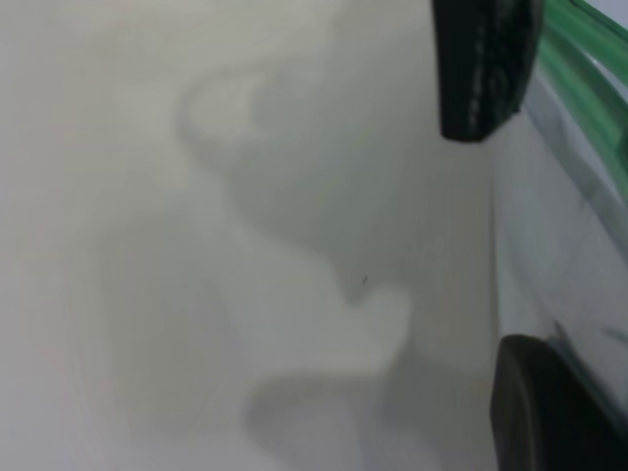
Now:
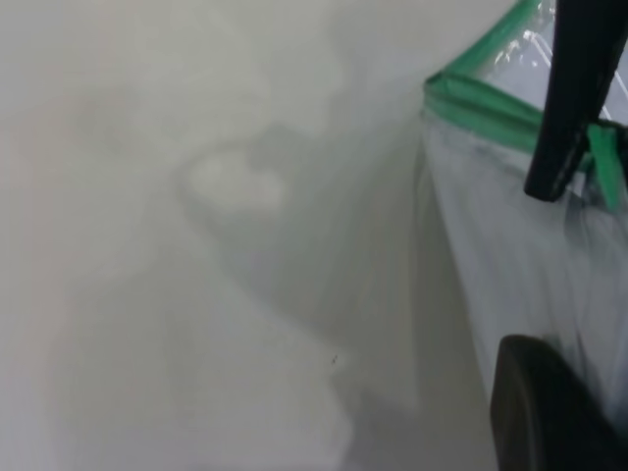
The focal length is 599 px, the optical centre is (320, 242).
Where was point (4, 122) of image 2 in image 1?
out of view
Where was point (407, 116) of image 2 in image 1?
[409, 17]
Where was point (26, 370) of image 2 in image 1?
[66, 340]
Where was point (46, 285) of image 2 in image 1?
[70, 255]
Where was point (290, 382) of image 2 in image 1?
[322, 317]
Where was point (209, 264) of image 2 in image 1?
[224, 211]
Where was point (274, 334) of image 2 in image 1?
[299, 272]
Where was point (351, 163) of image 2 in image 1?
[355, 80]
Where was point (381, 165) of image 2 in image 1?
[387, 77]
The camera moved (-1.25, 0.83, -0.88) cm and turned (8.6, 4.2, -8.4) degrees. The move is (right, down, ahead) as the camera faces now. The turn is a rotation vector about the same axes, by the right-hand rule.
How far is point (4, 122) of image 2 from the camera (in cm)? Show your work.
Same point in image 1: out of view, so can't triangulate
Estimated depth ≈ 29.6 cm
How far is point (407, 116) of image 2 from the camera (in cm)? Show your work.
Same point in image 1: (409, 17)
Lens distortion: small
Corrected for the turn = (409, 17) rotated by (-8.6, -4.2, 8.4) degrees = (386, 127)
Disparity in x = 386 - 407 = -21 px
Pixels from centre = 386 - 320 = 66 px
Depth = (focal length * move right - pixels from centre * move ahead) / disparity = (599 * (-1.25) - 66 * (-0.88)) / (-21) = (-748.75 - (-58.08)) / (-21) = -690.67 / (-21) = 32.9 cm
